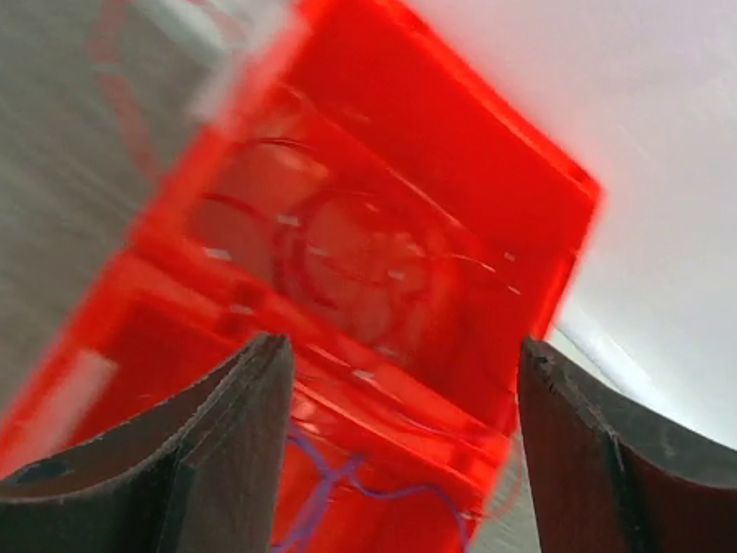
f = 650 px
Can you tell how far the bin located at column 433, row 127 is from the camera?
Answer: Approximately 25.9cm
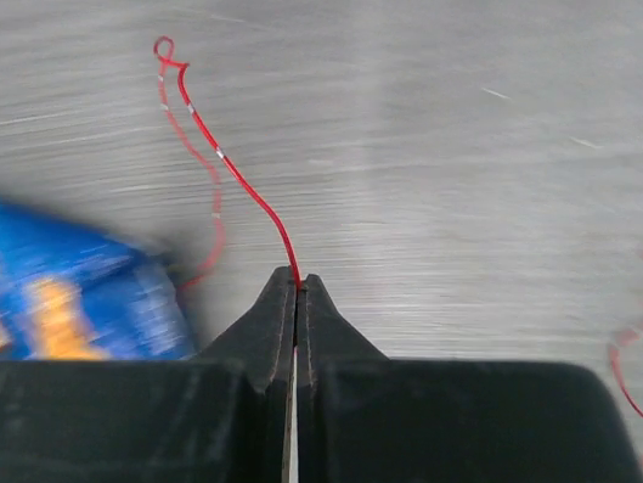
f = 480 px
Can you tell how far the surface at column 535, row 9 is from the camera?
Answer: Approximately 21.4cm
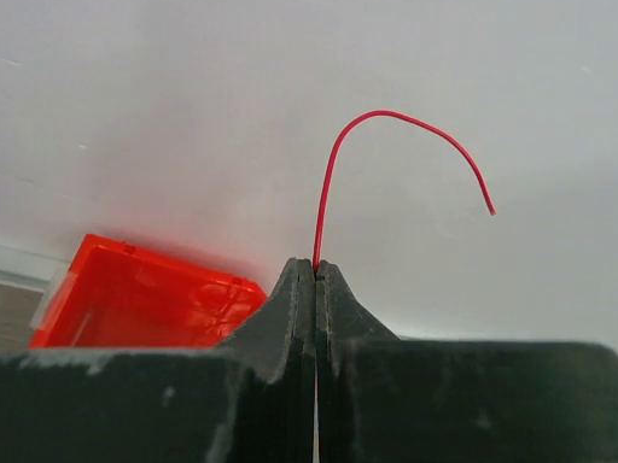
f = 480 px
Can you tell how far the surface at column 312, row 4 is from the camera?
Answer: Approximately 20.3cm
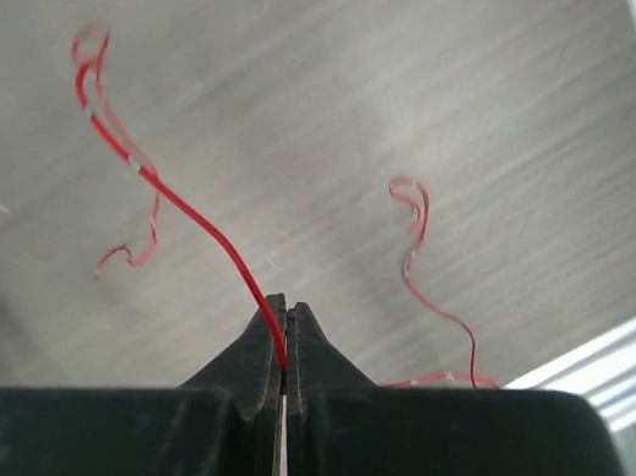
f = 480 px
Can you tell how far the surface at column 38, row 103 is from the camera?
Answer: Approximately 25.6cm
